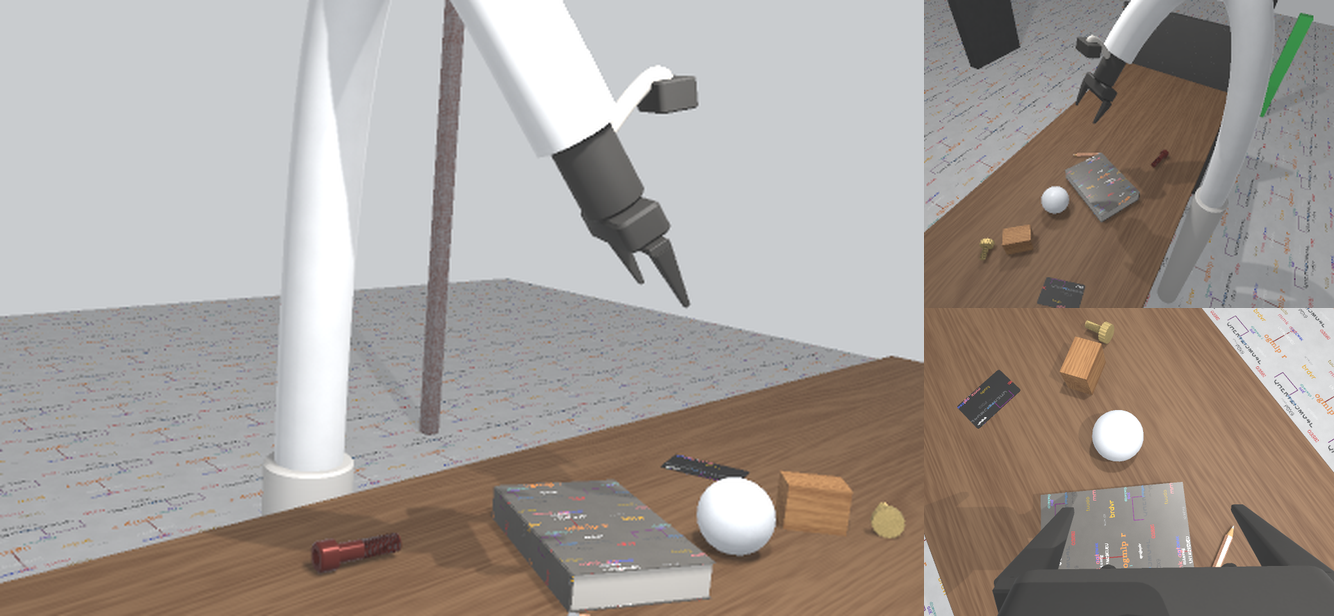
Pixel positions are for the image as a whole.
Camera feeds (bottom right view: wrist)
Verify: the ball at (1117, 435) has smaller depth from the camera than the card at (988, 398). Yes
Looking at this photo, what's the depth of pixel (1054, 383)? 42.1 cm
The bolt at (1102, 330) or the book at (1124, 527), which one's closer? The book
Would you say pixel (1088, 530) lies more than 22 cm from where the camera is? Yes
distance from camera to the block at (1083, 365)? 37.5 cm
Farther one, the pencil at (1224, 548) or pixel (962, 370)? Pixel (962, 370)
